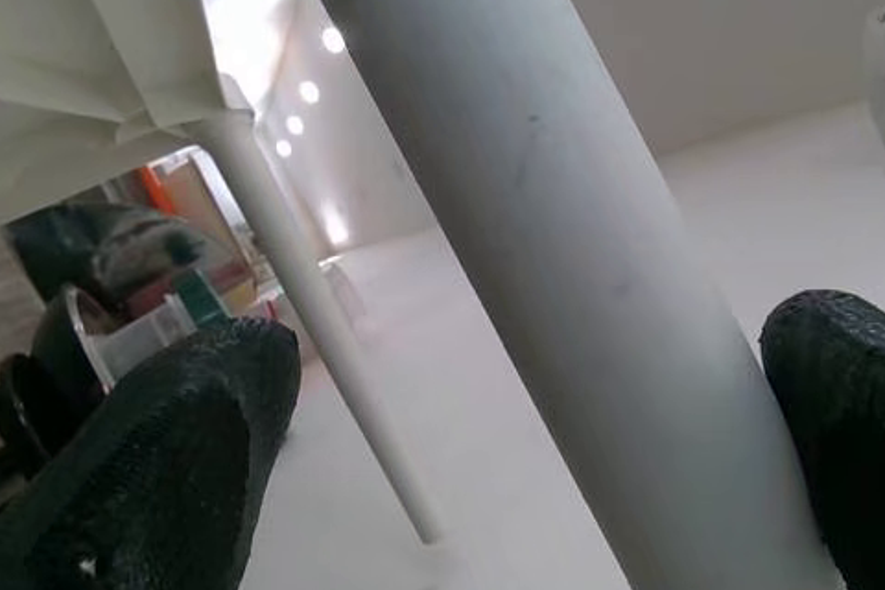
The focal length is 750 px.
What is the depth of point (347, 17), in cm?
7.8
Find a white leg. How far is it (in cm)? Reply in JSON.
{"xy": [493, 89], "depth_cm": 7.6}
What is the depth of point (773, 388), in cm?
9.0
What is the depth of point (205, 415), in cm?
7.4
